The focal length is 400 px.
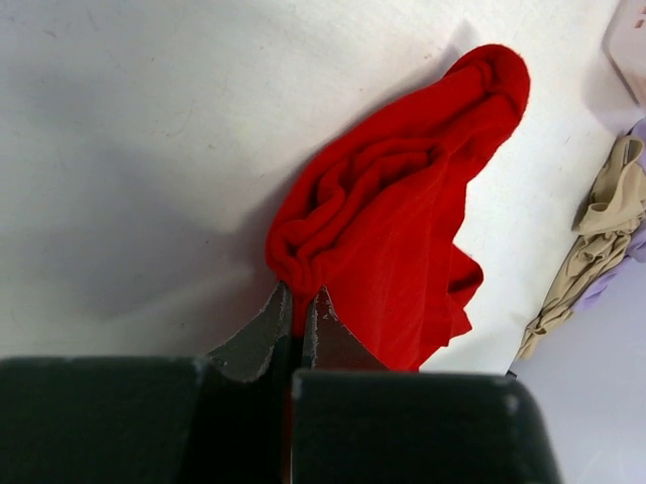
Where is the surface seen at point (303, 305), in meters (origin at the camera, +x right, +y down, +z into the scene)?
(-0.005, 0.018, 0.118)

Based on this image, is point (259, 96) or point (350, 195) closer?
point (259, 96)

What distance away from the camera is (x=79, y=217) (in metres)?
0.124

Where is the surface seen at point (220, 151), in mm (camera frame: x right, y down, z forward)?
(-38, -35, 147)

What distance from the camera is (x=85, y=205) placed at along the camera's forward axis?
0.406 ft

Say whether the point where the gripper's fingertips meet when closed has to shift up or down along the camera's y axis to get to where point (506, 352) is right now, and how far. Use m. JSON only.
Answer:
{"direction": "down", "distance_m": 0.156}

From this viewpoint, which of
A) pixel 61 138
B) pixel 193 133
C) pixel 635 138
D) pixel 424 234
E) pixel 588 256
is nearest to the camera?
pixel 61 138

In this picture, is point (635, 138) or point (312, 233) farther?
point (635, 138)

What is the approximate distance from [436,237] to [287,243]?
12.5cm

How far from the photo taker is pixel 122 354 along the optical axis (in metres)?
0.156

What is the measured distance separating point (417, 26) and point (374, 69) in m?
0.032

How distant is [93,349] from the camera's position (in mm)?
147

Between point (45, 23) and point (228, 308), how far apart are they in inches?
4.87

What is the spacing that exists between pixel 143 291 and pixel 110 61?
81 millimetres

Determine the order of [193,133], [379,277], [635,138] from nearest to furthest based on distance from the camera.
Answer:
[193,133] → [379,277] → [635,138]

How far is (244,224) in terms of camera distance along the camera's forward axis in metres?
0.169

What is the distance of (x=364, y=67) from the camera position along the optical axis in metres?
0.176

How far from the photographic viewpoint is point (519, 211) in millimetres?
390

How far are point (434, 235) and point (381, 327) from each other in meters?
0.075

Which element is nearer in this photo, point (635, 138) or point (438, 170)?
point (438, 170)

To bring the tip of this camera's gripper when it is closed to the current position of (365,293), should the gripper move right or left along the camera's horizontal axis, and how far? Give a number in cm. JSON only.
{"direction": "right", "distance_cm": 2.7}

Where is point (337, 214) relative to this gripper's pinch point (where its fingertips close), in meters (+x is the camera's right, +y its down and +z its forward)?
(0.013, -0.031, 0.024)

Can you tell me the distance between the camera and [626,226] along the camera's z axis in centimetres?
56.1

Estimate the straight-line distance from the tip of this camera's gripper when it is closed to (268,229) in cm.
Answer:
4.0

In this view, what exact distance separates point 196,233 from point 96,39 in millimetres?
72

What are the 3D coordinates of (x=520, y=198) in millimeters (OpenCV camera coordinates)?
(191, -45, 377)

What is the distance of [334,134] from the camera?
0.182 metres
